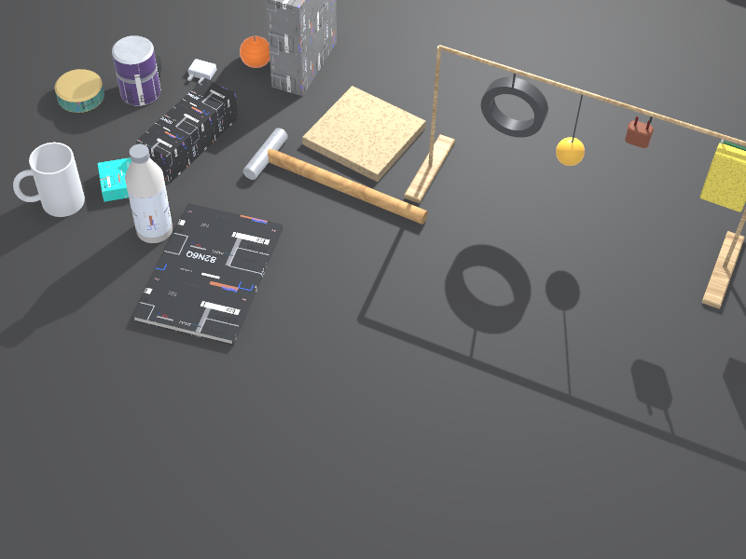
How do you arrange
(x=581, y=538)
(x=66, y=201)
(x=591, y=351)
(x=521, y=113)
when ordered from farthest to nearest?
1. (x=521, y=113)
2. (x=66, y=201)
3. (x=591, y=351)
4. (x=581, y=538)

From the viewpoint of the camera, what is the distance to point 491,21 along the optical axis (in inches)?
94.11

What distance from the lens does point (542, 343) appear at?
1.929 m

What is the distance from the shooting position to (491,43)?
92.62 inches

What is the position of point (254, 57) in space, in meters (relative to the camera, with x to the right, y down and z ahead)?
(-0.220, -0.412, 2.261)

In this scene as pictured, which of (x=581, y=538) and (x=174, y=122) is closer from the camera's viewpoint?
(x=581, y=538)

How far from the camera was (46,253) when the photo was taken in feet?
6.638

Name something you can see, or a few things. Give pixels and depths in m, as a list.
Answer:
- bottle (147,197): 1.948 m
- ball (570,151): 1.947 m

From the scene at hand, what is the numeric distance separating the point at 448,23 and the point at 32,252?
91.9cm

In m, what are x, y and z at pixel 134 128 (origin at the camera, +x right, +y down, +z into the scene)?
(-0.430, -0.273, 2.201)

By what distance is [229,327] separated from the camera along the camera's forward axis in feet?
6.305

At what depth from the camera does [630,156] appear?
2.176 m

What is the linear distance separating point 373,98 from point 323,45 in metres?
0.149

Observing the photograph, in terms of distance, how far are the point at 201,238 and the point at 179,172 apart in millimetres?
163

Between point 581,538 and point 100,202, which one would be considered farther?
point 100,202

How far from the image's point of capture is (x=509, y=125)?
1994mm

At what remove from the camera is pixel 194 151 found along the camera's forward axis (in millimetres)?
2140

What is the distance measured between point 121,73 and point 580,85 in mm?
844
